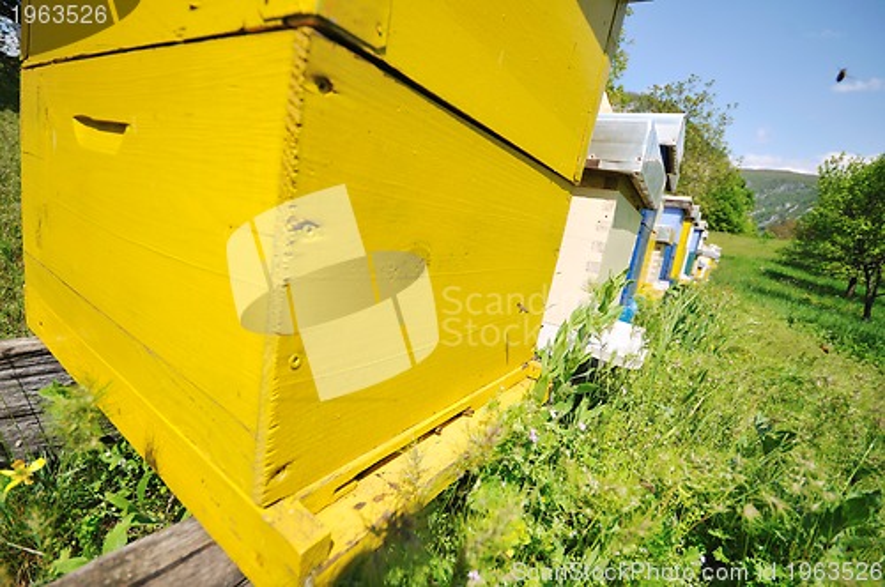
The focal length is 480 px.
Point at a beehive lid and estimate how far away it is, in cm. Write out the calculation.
Position in the image: (629, 152)
Edge pixels: (600, 114), (661, 197)
Size in pixels = √((661 − 600)² + (197 − 114)²) = 103 px
Physical size ≈ 28.0 cm
Distance = focal length × physical size / size in pixels = 480 × 28.0 / 103 = 130.5 cm
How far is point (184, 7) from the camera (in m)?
0.503
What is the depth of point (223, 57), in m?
0.484
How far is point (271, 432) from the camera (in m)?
0.493
